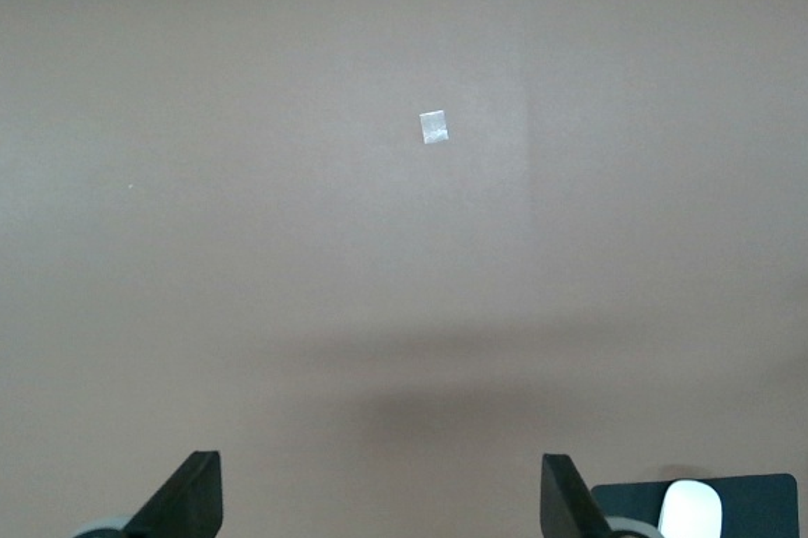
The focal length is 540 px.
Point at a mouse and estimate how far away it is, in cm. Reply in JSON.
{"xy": [689, 524], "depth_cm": 53.4}
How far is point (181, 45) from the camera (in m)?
0.548
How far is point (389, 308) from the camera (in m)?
0.557
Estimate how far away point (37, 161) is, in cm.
57.0
